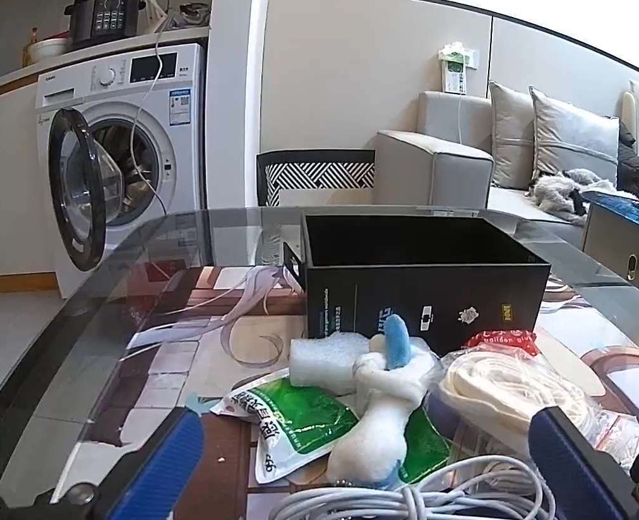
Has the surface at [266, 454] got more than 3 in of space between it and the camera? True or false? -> true
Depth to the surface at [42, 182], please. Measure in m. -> approximately 1.116 m
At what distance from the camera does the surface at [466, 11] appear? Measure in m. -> approximately 1.454 m
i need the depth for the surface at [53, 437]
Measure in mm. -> approximately 183 mm
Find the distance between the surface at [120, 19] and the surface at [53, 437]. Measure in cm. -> approximately 137.7 cm
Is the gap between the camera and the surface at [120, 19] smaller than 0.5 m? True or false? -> false
